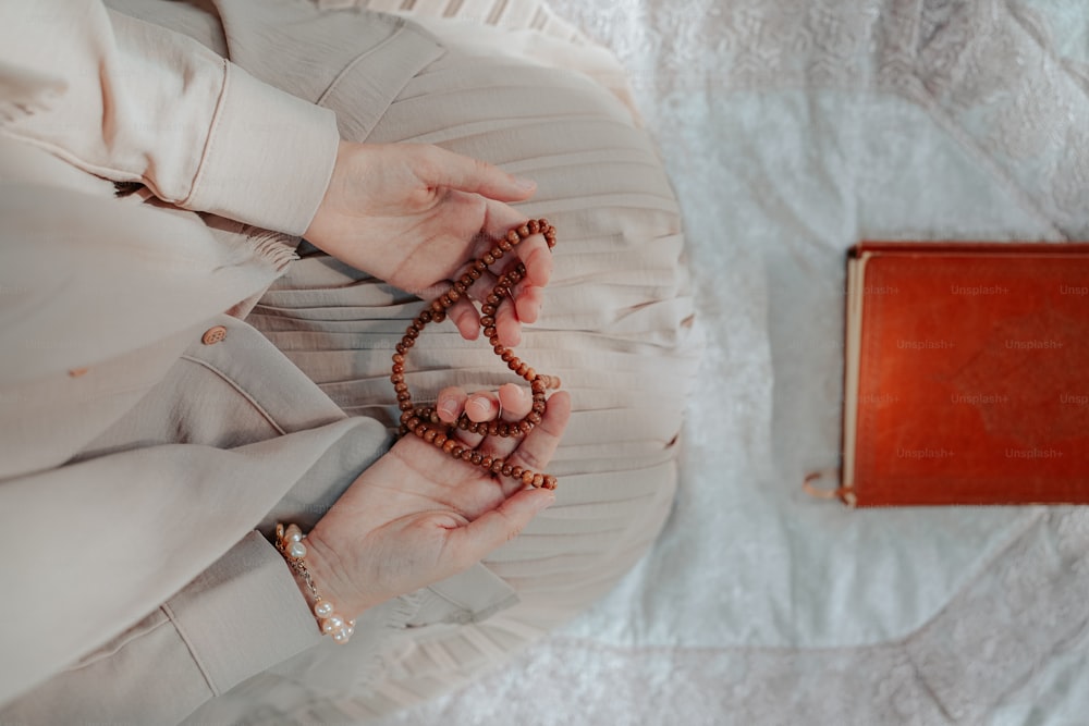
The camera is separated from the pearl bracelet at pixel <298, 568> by 64.4 cm.
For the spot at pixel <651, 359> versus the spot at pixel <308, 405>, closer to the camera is the spot at pixel <308, 405>.
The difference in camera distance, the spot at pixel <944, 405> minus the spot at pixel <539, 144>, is 18.4 cm.
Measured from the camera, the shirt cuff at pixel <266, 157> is 62.1 cm away.
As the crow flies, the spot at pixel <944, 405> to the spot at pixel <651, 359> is 29.0 cm.
